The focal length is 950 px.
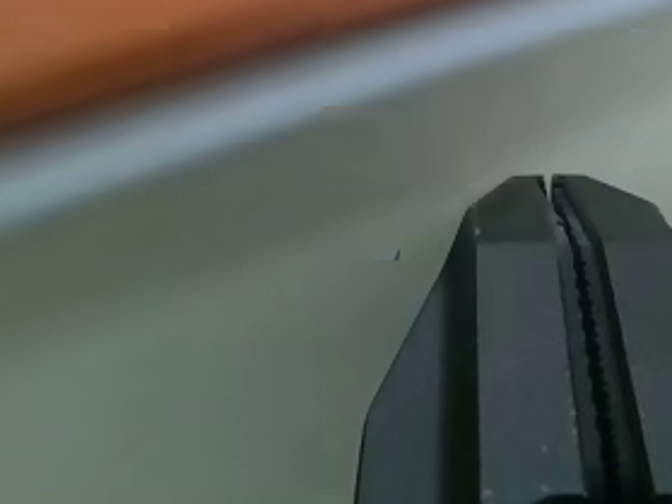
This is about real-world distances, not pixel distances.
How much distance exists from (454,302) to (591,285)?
0.42 inches

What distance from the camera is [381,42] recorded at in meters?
0.09

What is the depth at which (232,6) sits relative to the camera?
3.20 inches

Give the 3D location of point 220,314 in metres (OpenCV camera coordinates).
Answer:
(-0.011, 0.006, 0.095)

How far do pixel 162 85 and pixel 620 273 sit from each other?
0.04m

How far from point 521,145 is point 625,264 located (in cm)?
3.5

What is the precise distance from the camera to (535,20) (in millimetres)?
93

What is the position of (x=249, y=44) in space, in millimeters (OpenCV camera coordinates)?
(-7, -18, 83)

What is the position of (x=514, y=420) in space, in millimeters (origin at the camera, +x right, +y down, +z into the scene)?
(12, 11, 62)

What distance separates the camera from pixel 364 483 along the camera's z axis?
63 mm

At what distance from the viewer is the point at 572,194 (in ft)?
0.28

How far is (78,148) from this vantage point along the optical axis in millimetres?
84

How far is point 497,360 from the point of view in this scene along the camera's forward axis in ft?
0.21

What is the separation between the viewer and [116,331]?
94 mm

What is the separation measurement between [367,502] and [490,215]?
0.03 metres

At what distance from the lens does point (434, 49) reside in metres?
0.09
